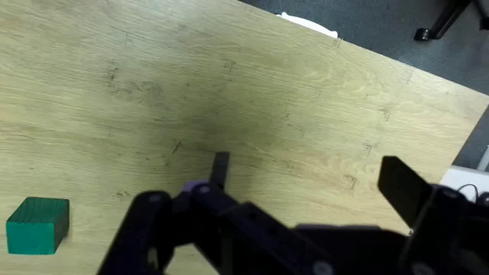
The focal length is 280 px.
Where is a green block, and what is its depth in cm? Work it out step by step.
Position in the image: (36, 225)
Endpoints: (37, 197), (37, 254)
Span in pixels = 254 − 197 = 57 px
True span ≈ 7.2 cm
Distance from the camera = focal length × true span / span in pixels = 280 × 7.2 / 57 = 35.4 cm
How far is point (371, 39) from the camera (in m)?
1.193
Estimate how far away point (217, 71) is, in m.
0.349
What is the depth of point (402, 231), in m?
0.519
